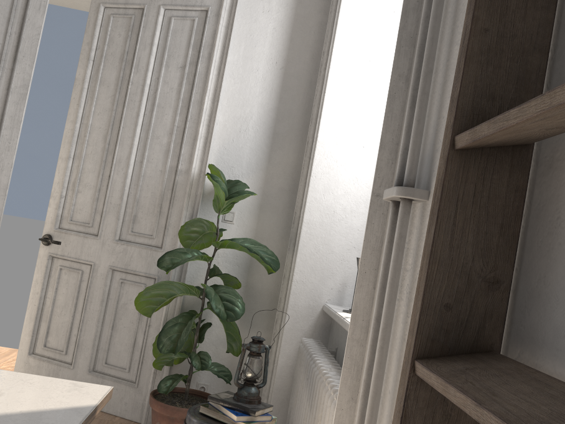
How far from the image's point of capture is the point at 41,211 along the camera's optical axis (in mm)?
42607

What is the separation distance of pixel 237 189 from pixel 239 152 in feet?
1.38

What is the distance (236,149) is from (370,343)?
2581 mm

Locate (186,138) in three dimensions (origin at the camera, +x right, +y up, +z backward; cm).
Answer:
(-61, 47, -354)

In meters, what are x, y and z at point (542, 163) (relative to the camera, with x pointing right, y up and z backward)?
(0.30, 0.06, -0.63)

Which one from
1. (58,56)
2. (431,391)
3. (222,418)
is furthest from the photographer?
(58,56)

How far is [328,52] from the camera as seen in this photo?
3304 mm

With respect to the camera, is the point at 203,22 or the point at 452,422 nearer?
the point at 452,422

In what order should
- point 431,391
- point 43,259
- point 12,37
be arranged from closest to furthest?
point 431,391 → point 12,37 → point 43,259

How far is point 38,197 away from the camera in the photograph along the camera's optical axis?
4239 centimetres

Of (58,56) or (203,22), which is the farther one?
(58,56)

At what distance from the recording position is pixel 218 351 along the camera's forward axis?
345cm

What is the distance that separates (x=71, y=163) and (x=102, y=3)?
114cm

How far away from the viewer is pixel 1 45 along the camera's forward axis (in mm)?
3489

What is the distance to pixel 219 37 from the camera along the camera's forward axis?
3541 mm

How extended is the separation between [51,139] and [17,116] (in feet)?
138

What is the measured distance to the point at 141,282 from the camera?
11.6ft

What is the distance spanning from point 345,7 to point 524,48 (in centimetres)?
281

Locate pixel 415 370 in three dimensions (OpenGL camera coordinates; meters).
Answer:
(0.15, -0.18, -0.61)

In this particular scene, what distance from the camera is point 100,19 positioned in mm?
3887

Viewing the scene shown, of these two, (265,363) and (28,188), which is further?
(28,188)

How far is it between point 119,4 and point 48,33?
40.8 meters

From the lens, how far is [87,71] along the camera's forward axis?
385cm
